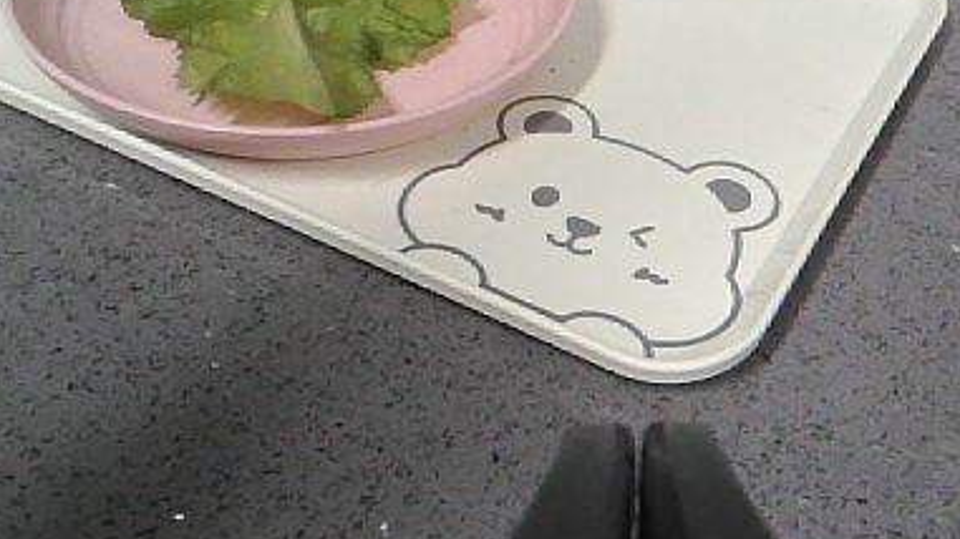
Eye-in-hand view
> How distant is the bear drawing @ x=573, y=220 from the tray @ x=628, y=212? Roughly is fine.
19 mm
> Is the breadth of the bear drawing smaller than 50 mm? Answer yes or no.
no
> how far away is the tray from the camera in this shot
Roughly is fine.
417 mm
